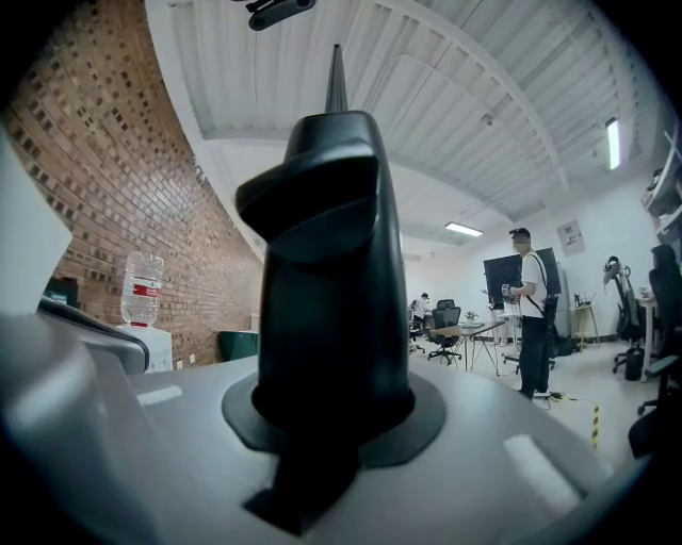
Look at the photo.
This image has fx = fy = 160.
Input: what depth is the spot at (232, 246) at
Use metres.
Output: 2.17 m
Input: Give me the depth of the spot at (456, 327). Use metres.
Output: 1.65 m
Input: Camera-to-spot at (201, 362) range? Use metres.
Output: 1.26 m
Input: Measure the spot at (209, 326) to the spot at (231, 342), straight line. Use metres.
Output: 0.35 m
Input: From the camera, how far is the spot at (231, 342)? Use metres.
Output: 1.70 m
Input: Is the spot at (209, 326) less than 0.7 m away from where the picture was taken? True or false?
Output: false
Input: whats closer to the camera the spot at (241, 250) or the spot at (442, 333)
Output: the spot at (442, 333)
